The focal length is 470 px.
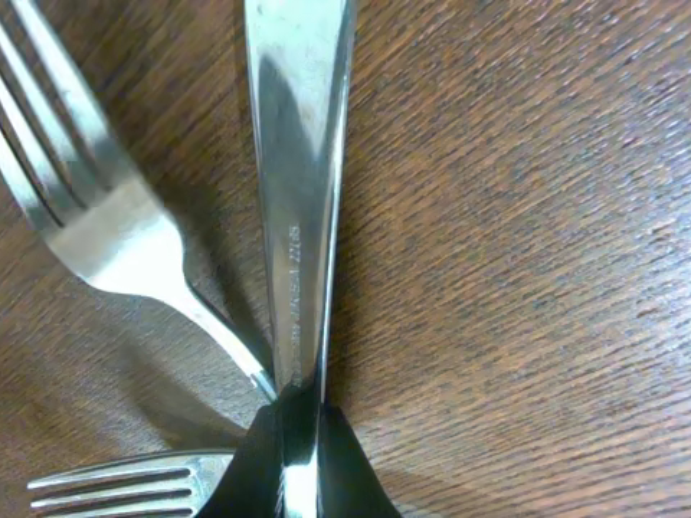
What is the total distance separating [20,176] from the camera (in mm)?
88

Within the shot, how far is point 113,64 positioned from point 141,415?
0.079 meters

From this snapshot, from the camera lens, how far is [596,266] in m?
0.076

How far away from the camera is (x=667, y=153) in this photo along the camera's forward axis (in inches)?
2.70

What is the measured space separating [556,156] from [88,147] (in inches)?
3.12

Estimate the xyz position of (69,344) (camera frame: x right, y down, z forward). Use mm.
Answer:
(-65, 20, 104)

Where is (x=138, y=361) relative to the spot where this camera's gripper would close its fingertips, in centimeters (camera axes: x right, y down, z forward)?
(-3.7, -1.1, 0.7)

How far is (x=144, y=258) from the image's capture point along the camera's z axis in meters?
0.088

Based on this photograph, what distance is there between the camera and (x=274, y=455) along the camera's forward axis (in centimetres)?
7.3

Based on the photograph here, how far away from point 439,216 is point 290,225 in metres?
0.025

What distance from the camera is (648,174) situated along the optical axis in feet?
0.230

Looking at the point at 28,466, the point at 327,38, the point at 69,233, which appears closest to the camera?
the point at 327,38

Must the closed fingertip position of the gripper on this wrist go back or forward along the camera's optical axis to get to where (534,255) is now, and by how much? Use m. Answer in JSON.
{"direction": "back", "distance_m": 0.017}

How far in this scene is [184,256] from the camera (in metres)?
0.088

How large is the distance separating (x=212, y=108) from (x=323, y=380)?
0.180 ft

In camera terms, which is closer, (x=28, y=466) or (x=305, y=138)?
(x=305, y=138)

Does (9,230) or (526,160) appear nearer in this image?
(526,160)

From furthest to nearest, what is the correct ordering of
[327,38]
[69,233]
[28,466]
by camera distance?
[28,466], [69,233], [327,38]

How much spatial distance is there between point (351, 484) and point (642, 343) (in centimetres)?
5.2

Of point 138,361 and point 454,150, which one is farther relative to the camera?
point 138,361

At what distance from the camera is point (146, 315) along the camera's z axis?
0.316 ft

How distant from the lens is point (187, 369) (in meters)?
0.100

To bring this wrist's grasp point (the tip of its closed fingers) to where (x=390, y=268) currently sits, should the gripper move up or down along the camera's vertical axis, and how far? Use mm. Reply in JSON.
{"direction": "up", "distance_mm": 33}

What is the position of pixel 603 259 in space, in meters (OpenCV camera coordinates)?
(0.039, 0.000, 0.076)

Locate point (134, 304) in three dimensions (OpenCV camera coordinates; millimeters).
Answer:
(-45, 10, 96)

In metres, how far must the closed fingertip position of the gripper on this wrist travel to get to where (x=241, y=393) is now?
0.015

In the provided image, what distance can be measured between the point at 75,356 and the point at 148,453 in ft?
0.102
